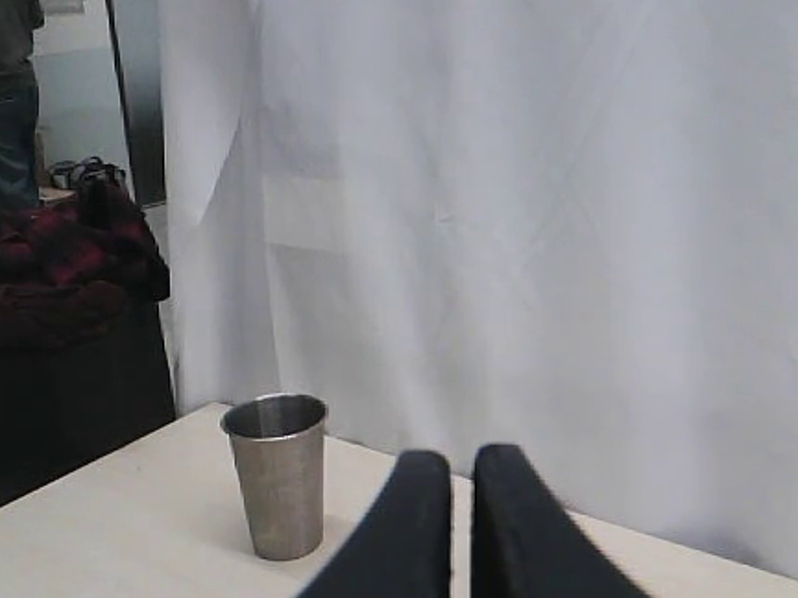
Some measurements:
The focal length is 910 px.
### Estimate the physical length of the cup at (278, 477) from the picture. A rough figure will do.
Approx. 15 centimeters.

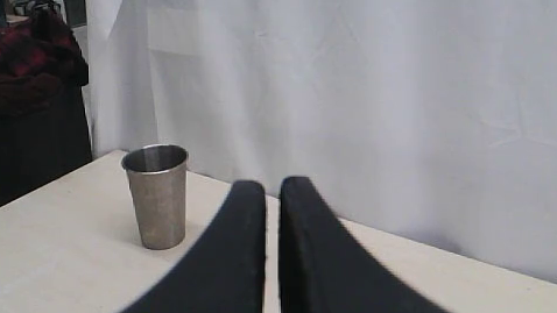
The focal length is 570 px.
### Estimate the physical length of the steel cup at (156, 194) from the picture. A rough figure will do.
Approx. 15 centimeters.

